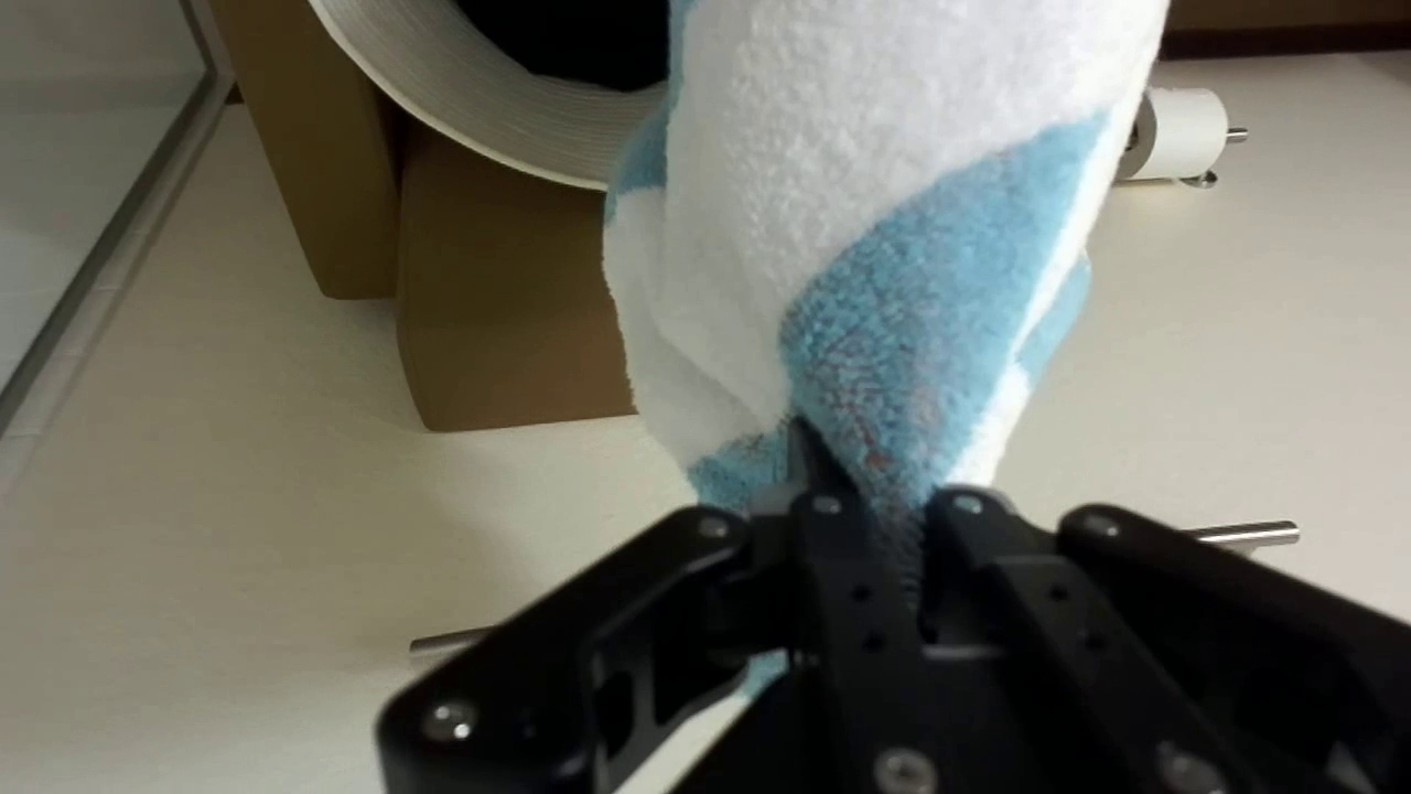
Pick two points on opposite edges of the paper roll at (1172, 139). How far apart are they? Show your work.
Actual size ≈ 11.3 cm
Edges: (1171, 178), (1175, 89)
Size in the image = √((1175 - 1171)² + (178 - 89)²) = 89 px
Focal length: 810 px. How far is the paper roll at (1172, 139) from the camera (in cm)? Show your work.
Distance from the camera = focal length · actual size / size in the image = 810 · 11.3 / 89 = 102.8 cm
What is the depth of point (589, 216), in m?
0.725
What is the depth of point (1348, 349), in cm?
90.0
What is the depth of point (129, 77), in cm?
102.9
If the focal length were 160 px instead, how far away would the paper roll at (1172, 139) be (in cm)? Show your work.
Distance from the camera = focal length · actual size / size in the image = 160 · 11.3 / 89 = 20.3 cm
